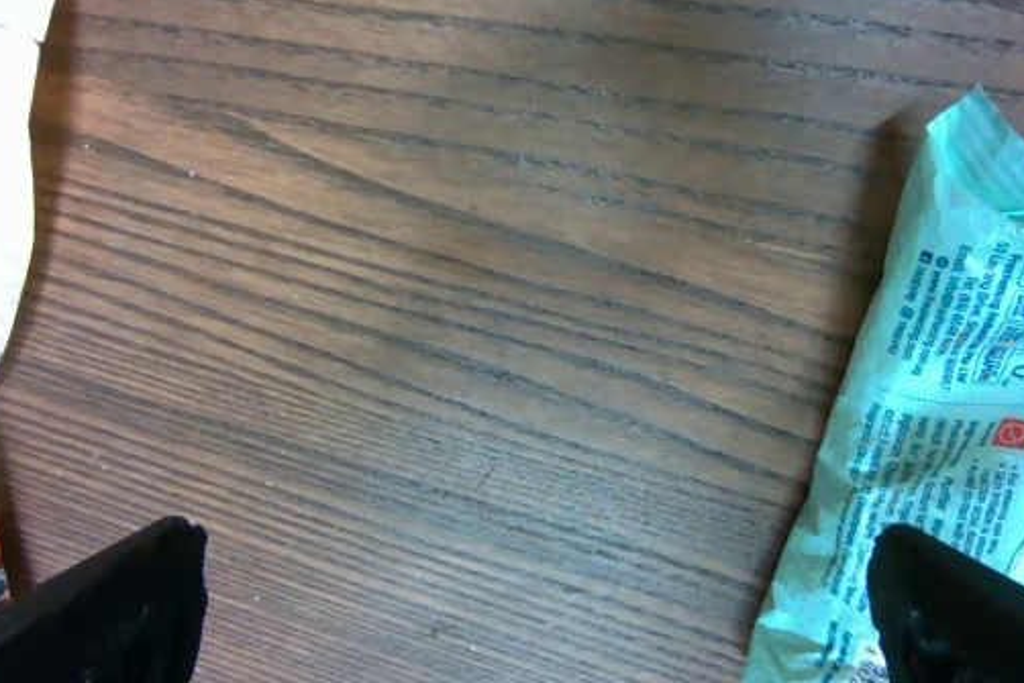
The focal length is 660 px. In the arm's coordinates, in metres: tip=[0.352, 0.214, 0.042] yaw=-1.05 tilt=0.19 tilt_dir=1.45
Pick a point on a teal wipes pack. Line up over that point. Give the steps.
Teal wipes pack: pixel (1018, 439)
Spot straight below the gripper: (588, 406)
Error right in the image ≈ 0.070 m
Error up in the image ≈ 0.012 m (measured in the arm's xy plane; from this camera angle, the point appears below the landing spot)
Image right, in the arm's axes = (cos(yaw), sin(yaw)) = (cos(-1.05), sin(-1.05)) = (0.498, -0.867)
Image up, in the arm's axes = (-sin(yaw), cos(yaw)) = (0.867, 0.498)
Move = error right × image right + error up × image up = 0.070 × (0.498, -0.867) + 0.012 × (0.867, 0.498) = (0.045, -0.055) m
Target = tip + move = (0.352, 0.214) + (0.045, -0.055) = (0.397, 0.159) m
Length of the move = √(0.045² + (-0.055)²) = 0.071 m
Lined up already (within 0.02 m)? 0.071 ≥ 0.02, so no
